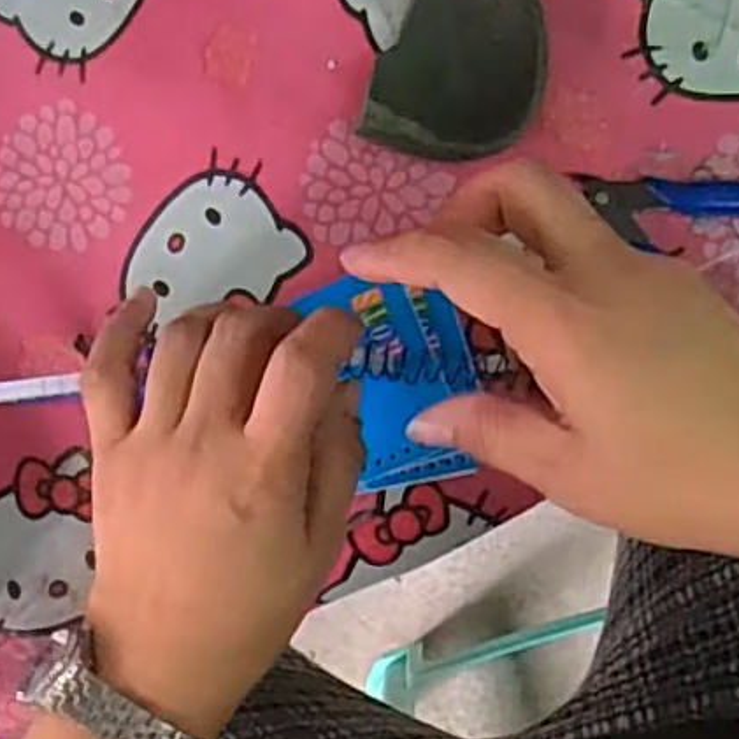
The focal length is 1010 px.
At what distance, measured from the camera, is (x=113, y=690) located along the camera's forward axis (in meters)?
0.305

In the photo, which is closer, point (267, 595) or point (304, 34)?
point (267, 595)

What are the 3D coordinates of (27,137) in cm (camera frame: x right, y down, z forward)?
(-15.6, -10.5, 45.9)

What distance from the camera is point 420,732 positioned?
0.499m

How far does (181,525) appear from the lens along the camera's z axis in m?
0.306

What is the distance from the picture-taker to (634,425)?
26.6 cm

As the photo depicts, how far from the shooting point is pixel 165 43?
45.5 cm

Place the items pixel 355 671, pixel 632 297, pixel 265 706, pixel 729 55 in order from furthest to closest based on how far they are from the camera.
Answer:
pixel 355 671
pixel 265 706
pixel 729 55
pixel 632 297

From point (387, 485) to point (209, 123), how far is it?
0.177 meters

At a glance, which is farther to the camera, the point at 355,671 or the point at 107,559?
the point at 355,671

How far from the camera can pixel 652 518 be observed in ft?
0.890

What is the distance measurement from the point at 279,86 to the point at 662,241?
176mm

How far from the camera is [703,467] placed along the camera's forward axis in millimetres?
264

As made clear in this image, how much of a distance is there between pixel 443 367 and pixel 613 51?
15.0cm

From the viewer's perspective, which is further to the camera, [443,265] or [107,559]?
[107,559]

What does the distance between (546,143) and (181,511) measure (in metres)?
0.222

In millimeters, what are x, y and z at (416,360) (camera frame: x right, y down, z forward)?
(19, -3, 406)

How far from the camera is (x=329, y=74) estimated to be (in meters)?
0.439

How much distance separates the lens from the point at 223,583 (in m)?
0.304

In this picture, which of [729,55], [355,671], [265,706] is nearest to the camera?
[729,55]

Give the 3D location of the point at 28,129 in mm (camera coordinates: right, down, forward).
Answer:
(-155, -109, 460)

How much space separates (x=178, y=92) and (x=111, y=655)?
10.02 inches

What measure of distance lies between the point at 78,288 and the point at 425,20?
0.190 metres
